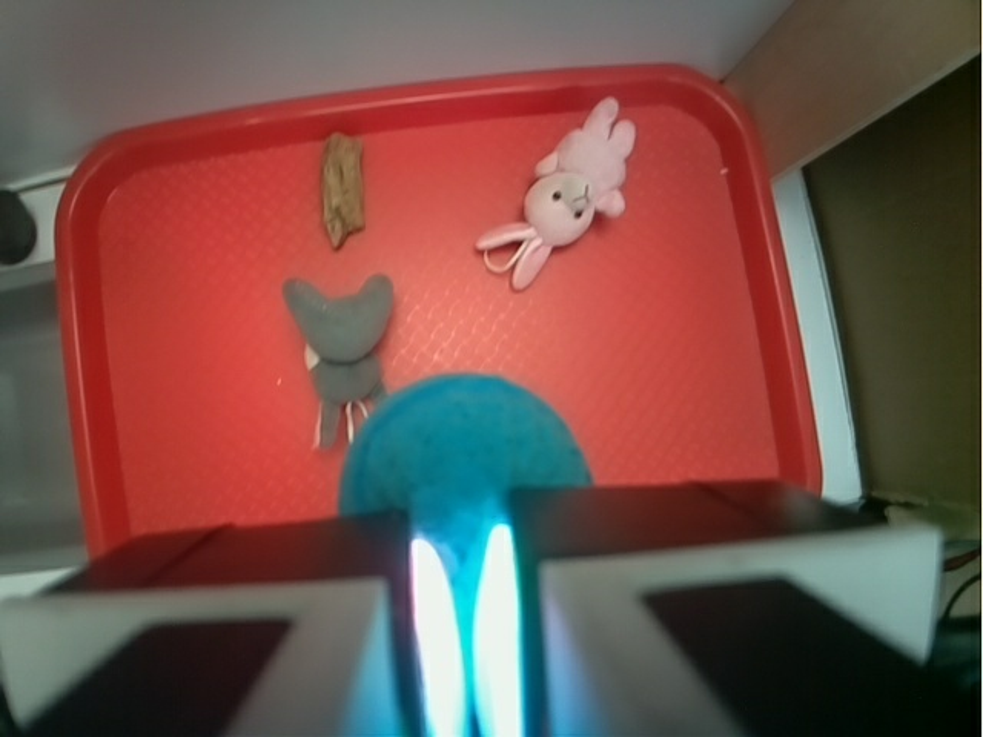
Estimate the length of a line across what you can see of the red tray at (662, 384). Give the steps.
Real size ≈ 41.9 cm
Opposite edges: (62, 337), (785, 272)
Apparent size = √((785 - 62)² + (337 - 272)²) = 726 px
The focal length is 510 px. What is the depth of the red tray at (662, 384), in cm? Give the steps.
Depth = focal length · real size / apparent size = 510 · 41.9 / 726 = 29.4 cm
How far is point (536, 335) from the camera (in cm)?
29.7
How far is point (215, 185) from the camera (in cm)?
29.0
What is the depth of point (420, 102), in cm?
28.6
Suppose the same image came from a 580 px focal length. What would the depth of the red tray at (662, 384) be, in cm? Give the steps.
Depth = focal length · real size / apparent size = 580 · 41.9 / 726 = 33.5 cm
